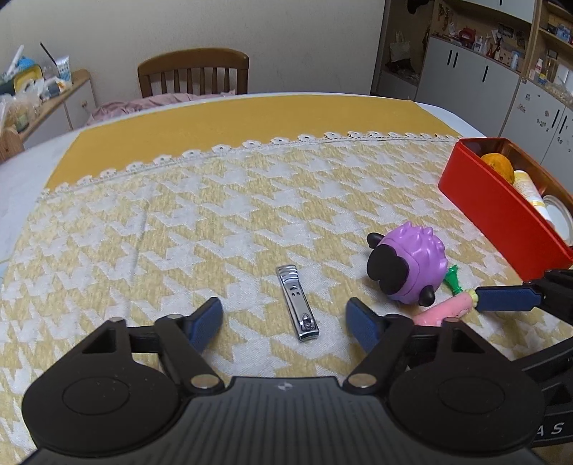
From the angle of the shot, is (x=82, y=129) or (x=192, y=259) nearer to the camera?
(x=192, y=259)

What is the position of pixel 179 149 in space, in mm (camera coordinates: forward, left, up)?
(293, 126, 107)

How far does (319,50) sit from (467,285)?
1174 mm

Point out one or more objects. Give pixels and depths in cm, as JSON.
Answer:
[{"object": "silver nail clipper", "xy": [297, 302], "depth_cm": 16.6}, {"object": "purple toy", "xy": [408, 267], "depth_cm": 14.9}]

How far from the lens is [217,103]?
0.40m

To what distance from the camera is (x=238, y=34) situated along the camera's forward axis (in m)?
0.82

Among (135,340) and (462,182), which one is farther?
(462,182)

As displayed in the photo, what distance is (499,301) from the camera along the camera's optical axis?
142 mm

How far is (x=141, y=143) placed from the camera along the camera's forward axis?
0.998ft

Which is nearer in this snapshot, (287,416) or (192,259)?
(287,416)

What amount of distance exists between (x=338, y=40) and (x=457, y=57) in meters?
1.48

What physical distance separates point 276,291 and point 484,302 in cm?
15.8

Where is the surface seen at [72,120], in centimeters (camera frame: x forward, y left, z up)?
(58.2, 66.4, 37.0)

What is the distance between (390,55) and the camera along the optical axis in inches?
90.72

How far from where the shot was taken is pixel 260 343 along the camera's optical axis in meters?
0.15

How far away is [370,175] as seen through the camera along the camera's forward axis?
0.905 feet

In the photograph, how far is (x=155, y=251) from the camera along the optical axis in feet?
0.63

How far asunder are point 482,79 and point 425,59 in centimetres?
67.1
